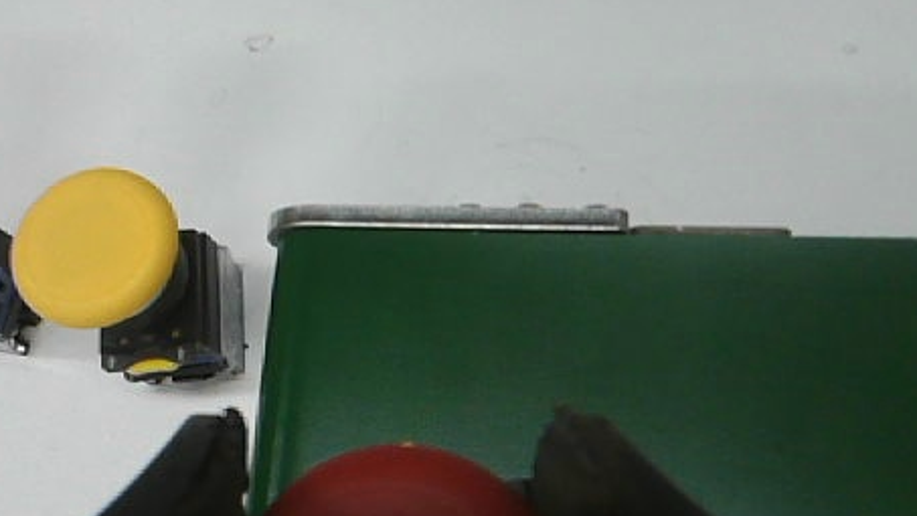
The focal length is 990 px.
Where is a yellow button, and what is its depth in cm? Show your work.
Position in the image: (94, 253)
Edge pixels: (13, 247), (177, 247)
Size in pixels = 177 − 13 = 164 px
Physical size ≈ 3.8 cm
Distance = focal length × physical size ÷ size in pixels = 990 × 3.8 ÷ 164 = 22.9 cm
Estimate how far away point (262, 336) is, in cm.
29.2
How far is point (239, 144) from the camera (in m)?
0.314
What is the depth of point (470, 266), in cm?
21.6
